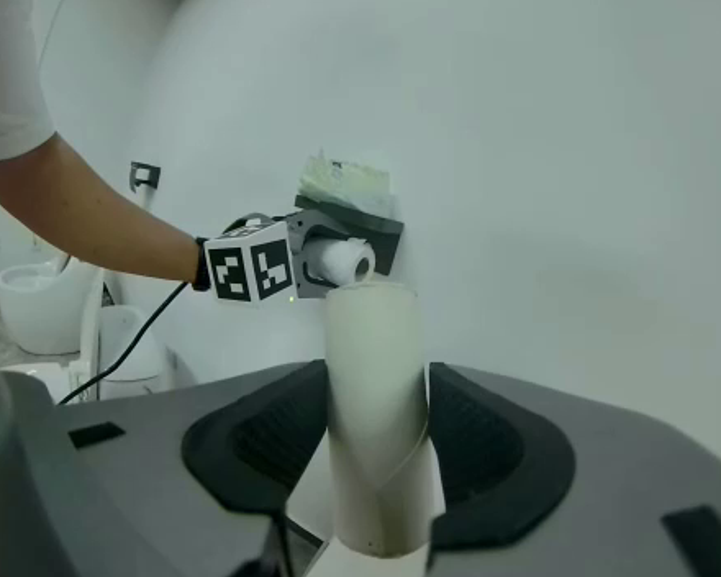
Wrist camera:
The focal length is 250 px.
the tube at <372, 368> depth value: 0.107 metres
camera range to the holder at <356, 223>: 0.338 metres
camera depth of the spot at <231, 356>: 0.674 metres
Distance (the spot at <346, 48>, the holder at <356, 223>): 0.426 metres
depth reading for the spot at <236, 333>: 0.648 metres
